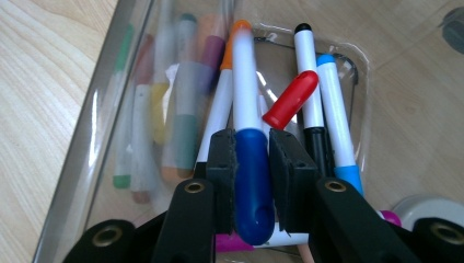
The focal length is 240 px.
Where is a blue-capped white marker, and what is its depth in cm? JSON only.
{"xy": [347, 169], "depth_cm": 16.9}
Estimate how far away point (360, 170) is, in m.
0.191
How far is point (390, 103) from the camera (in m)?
0.202
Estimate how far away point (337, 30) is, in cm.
21.3
